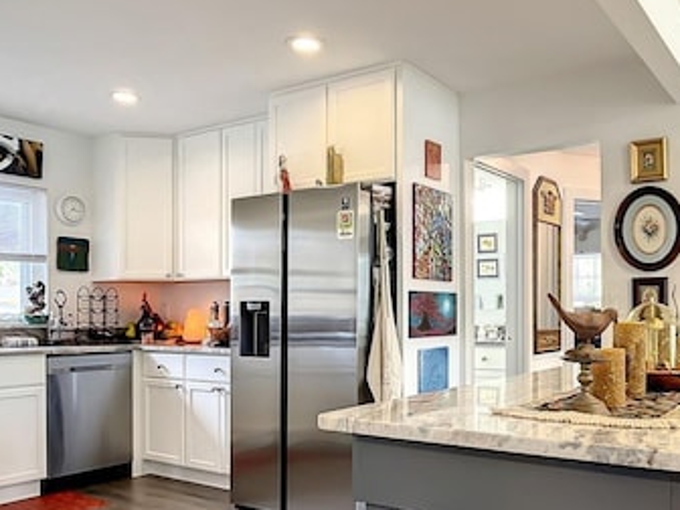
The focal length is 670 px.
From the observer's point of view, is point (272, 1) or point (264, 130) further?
point (264, 130)

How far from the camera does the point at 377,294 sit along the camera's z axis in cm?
354

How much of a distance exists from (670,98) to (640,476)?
2782 mm

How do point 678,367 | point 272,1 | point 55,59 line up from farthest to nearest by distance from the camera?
point 55,59
point 272,1
point 678,367

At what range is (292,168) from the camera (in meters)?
4.11

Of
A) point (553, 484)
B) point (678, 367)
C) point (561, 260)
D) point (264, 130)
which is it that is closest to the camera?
point (553, 484)

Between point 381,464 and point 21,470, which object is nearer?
point 381,464

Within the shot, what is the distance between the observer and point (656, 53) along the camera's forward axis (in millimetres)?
2583

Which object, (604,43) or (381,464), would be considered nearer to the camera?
(381,464)

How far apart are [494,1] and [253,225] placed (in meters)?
1.82

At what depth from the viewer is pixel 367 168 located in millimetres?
3778

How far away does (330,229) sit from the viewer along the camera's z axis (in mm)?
3596

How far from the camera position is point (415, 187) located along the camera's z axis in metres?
3.74

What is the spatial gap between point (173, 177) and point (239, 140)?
746 millimetres

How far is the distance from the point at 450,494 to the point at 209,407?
3352mm

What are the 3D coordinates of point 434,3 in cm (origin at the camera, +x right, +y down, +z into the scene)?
(42, -106, 295)

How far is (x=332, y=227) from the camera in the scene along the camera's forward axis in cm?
359

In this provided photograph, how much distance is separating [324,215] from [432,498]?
96.6 inches

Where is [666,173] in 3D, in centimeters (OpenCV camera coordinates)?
(167, -42, 331)

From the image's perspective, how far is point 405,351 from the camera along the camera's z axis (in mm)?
3639

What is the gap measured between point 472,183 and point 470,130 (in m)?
0.32

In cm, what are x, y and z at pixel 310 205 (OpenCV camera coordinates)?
(-14, -26, 369)

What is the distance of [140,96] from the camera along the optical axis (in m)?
4.35
